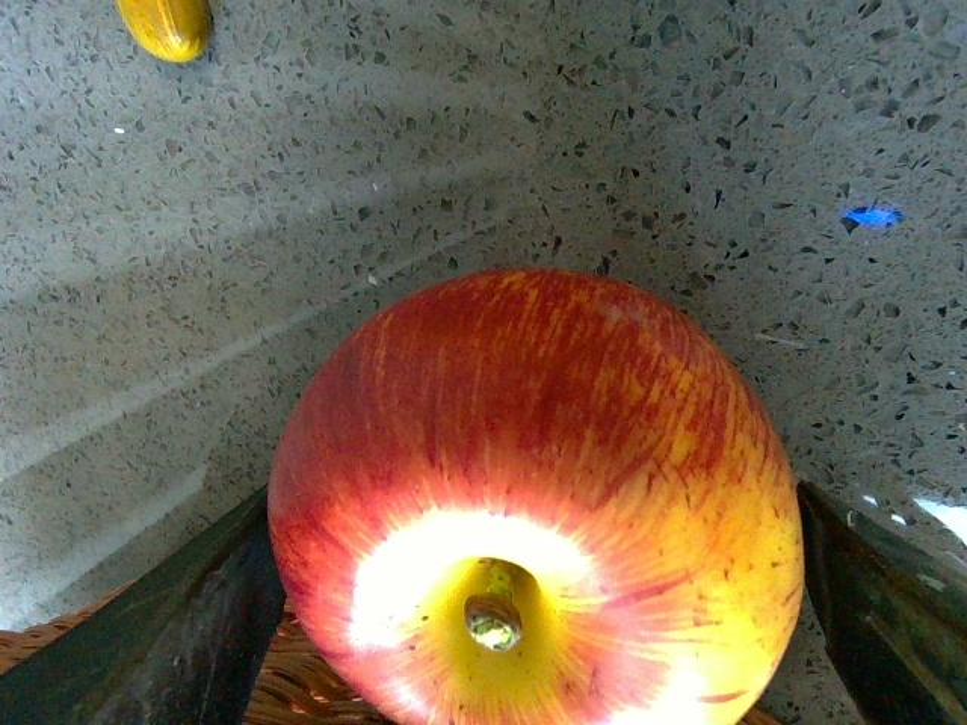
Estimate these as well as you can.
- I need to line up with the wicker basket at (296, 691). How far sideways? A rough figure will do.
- Left by 0.04 m
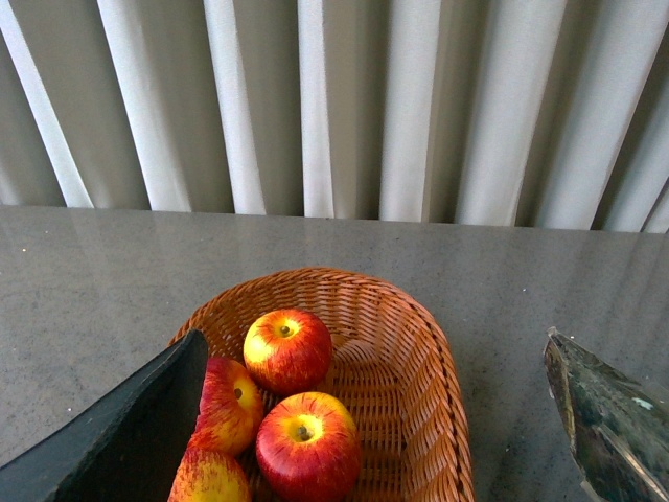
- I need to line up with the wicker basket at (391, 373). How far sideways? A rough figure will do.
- Right by 0.05 m
